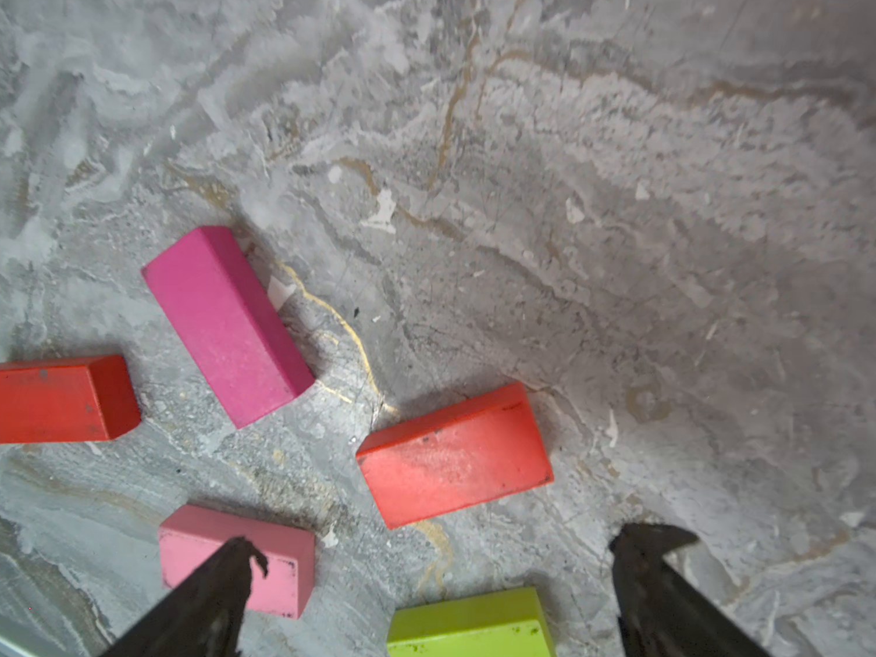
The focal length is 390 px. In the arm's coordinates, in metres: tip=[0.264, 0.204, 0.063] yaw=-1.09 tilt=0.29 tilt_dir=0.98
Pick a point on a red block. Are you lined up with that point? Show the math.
Red block: at (459, 457)
Going straight down, the gripper lands at: (453, 480)
Offset right in the picture ≈ 0.002 m
Offset up in the picture ≈ 0.008 m
Picture right, in the arm's axes = (cos(yaw), sin(yaw)) = (cos(-1.09), sin(-1.09)) = (0.462, -0.887)
Picture up, in the arm's axes = (-sin(yaw), cos(yaw)) = (0.887, 0.462)
Move = offset right * picture right + offset up * picture up = 0.002 * (0.462, -0.887) + 0.008 * (0.887, 0.462) = (0.008, 0.002) m
New position = tip + move = (0.264, 0.204) + (0.008, 0.002) = (0.272, 0.206) m
Length of the move = sqrt(0.008^2 + 0.002^2) = 0.008 m
Lined up (within 0.02 m)? 0.008 < 0.02, so yes
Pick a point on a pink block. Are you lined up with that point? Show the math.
Pink block: at (207, 288)
Going straight down, the gripper lands at: (453, 480)
Offset right in the picture ≈ -0.078 m
Offset up in the picture ≈ 0.058 m
Picture right, in the arm's axes = (cos(yaw), sin(yaw)) = (cos(-1.09), sin(-1.09)) = (0.462, -0.887)
Picture up, in the arm's axes = (-sin(yaw), cos(yaw)) = (0.887, 0.462)
Move = offset right * picture right + offset up * picture up = -0.078 * (0.462, -0.887) + 0.058 * (0.887, 0.462) = (0.015, 0.096) m
New position = tip + move = (0.264, 0.204) + (0.015, 0.096) = (0.279, 0.300) m
Length of the move = sqrt(0.015^2 + 0.096^2) = 0.097 m
Lined up (within 0.02 m)? 0.097 >= 0.02, so no
